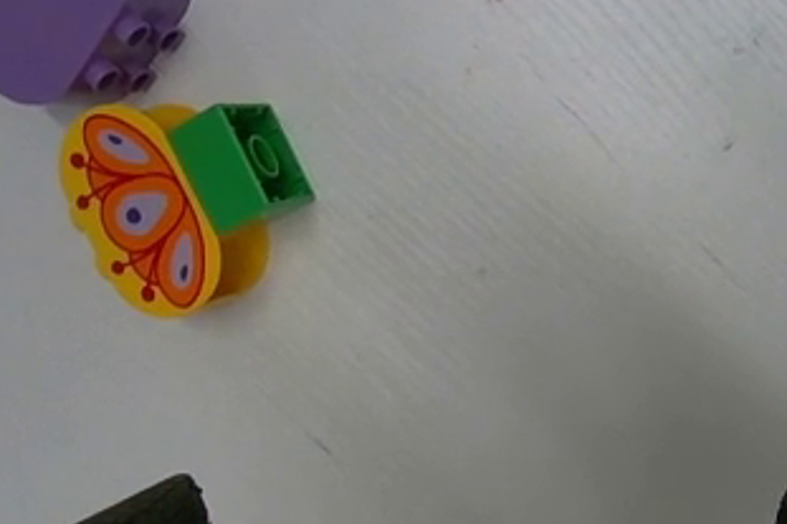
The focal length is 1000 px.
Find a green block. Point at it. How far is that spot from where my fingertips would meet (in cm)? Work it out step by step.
Where the fingertips would meet: pixel (487, 502), depth ≈ 14.9 cm
Green block: pixel (239, 160), depth ≈ 27.4 cm
Forward = object depth - fingertip depth = 27.4 - 14.9 = 12.5 cm
Right of the fingertips ≈ -7.4 cm
Down from the fingertips ≈ -8.1 cm
Straight-line distance = √(forward² + right² + down²) = √(12.5² + (-7.4)² + (-8.1)²) = 16.6 cm
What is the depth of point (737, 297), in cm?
28.7
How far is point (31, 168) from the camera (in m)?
0.322
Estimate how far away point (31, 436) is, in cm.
35.0
